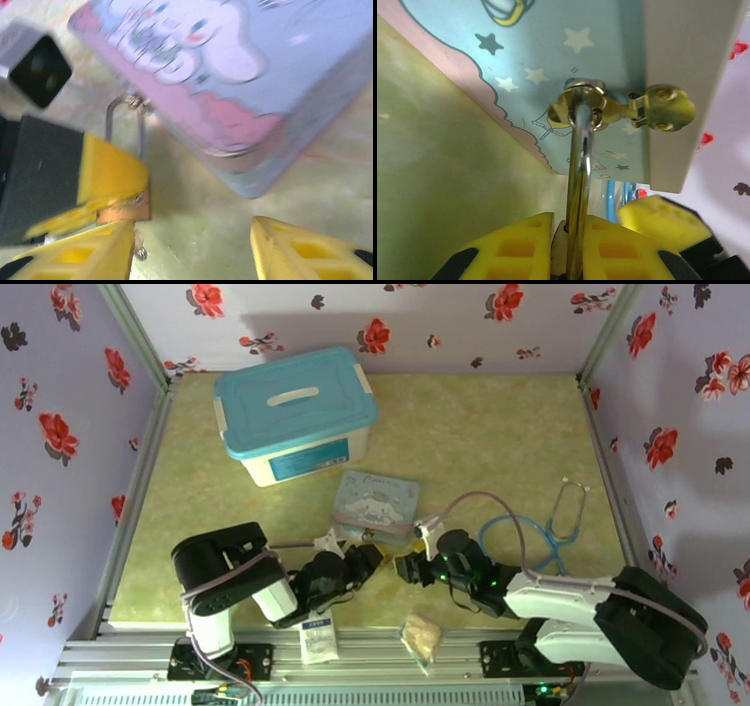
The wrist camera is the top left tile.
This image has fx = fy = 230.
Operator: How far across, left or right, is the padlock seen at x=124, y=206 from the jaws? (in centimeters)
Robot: Something like 3.7cm left.
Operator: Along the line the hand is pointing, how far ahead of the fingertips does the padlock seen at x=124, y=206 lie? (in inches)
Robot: Looks like 1.1in.
